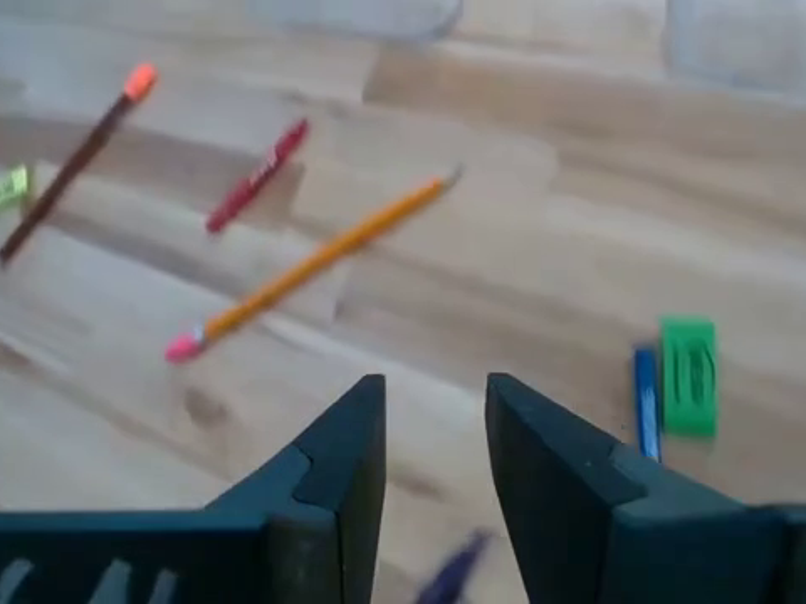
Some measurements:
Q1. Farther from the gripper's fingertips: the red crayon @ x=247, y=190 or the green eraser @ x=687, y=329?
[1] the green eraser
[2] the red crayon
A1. 2

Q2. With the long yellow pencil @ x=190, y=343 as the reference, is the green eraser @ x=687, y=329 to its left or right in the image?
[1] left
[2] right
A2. 2

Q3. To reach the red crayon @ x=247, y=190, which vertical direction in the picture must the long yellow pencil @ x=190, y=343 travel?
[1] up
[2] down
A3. 1

